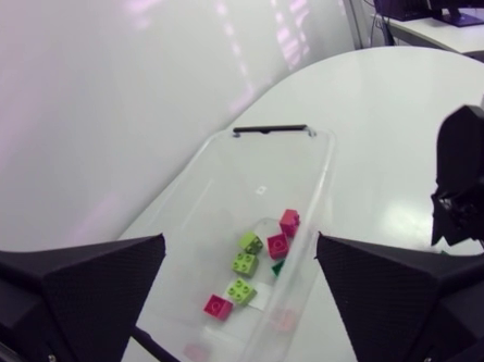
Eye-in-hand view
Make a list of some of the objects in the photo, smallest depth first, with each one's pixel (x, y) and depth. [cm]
1. red toy block: [216, 307], 33.2 cm
2. lime green toy block: [240, 292], 33.5 cm
3. lime green toy block: [245, 264], 36.3 cm
4. red toy block: [277, 246], 37.0 cm
5. red toy block: [289, 223], 37.0 cm
6. lime green toy block: [250, 242], 37.8 cm

